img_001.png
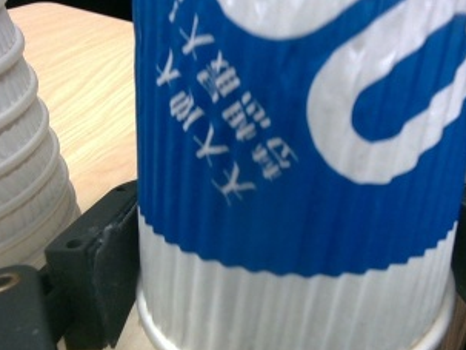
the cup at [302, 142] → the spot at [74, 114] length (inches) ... 12.9
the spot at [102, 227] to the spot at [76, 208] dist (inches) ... 4.2
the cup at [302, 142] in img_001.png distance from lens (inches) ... 1.8
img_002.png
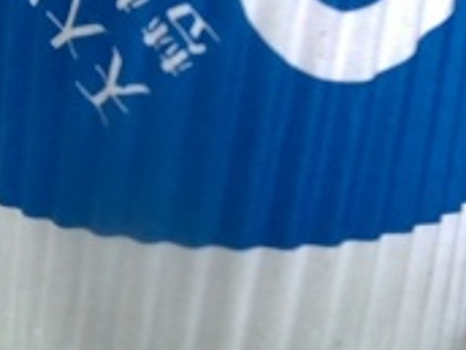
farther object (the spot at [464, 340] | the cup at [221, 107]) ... spot at [464, 340]
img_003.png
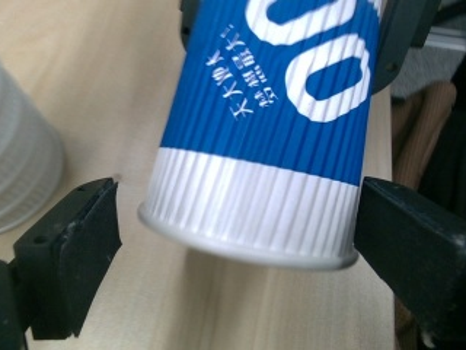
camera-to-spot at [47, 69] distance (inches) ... 7.9
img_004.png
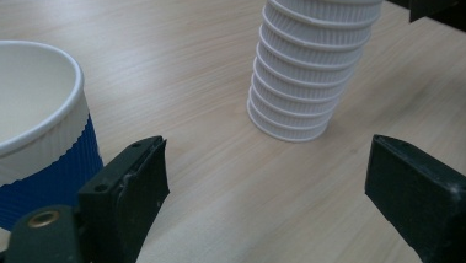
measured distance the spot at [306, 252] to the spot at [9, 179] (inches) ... 6.4
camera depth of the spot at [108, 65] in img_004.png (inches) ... 11.2
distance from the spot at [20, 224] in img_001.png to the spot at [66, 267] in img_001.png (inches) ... 3.2
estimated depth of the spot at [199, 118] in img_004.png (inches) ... 9.6
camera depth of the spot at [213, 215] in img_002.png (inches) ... 2.2
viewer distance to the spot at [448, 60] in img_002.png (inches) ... 2.3
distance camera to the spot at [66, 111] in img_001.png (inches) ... 13.1
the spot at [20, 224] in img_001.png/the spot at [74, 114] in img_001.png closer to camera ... spot at [20, 224] in img_001.png
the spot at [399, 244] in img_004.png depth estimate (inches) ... 7.0
